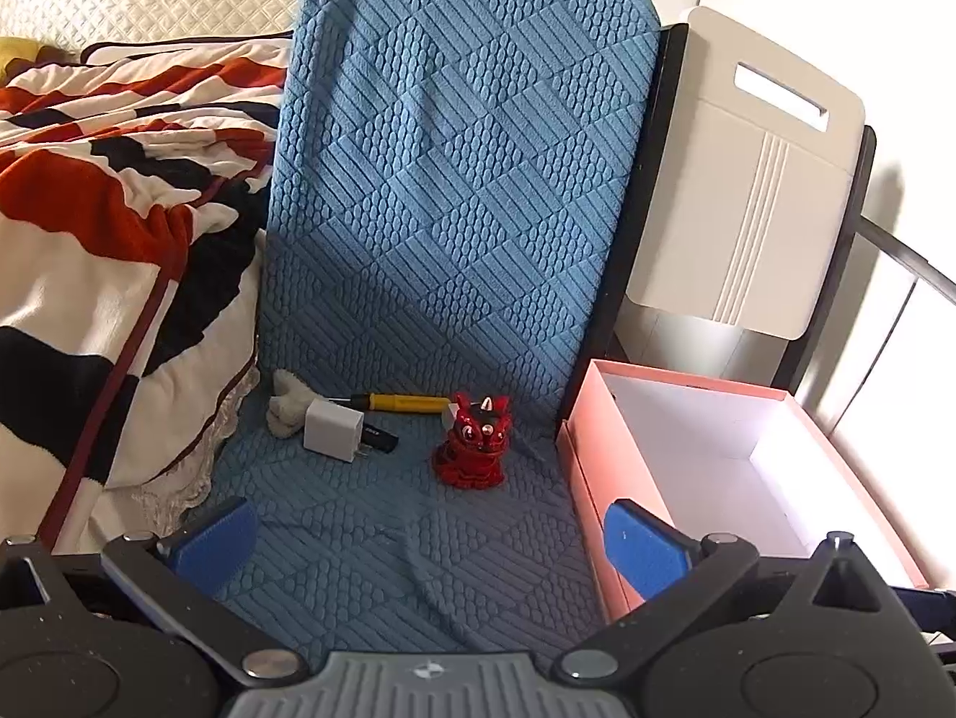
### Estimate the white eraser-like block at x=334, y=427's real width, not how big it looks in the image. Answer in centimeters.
Probably around 5.8 centimeters.

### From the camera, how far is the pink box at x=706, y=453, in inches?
I'd say 25.2 inches.

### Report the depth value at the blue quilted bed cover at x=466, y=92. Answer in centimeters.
Approximately 46.5 centimeters.

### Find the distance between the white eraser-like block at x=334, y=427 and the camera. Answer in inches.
About 20.2 inches from the camera.

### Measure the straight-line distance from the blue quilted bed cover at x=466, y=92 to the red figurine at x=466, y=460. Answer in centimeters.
I get 35.7 centimeters.

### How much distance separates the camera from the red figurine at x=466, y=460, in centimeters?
51.9 centimeters from the camera.

